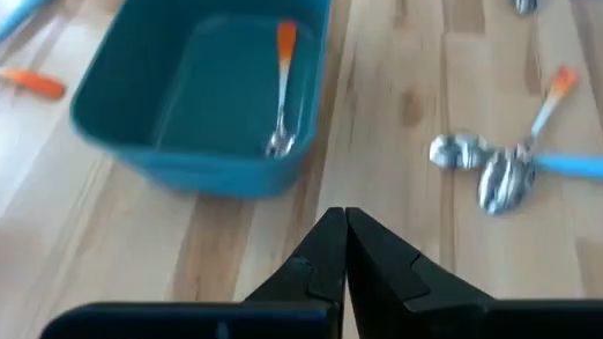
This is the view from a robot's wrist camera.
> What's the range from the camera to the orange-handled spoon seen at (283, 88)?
12.4 in
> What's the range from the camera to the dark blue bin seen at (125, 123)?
10.5 in
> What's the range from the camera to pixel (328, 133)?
11.8 in
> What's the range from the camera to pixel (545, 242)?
10.0 in
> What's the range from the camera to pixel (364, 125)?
11.9 in
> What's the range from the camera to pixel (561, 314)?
1.4 in
